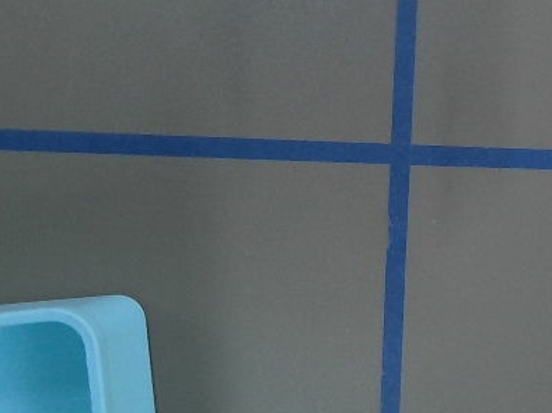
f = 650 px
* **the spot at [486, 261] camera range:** 31.8 cm
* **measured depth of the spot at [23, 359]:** 32.3 cm
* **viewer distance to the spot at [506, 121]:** 31.8 cm
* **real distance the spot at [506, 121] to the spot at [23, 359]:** 26.5 cm
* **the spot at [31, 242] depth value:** 32.7 cm
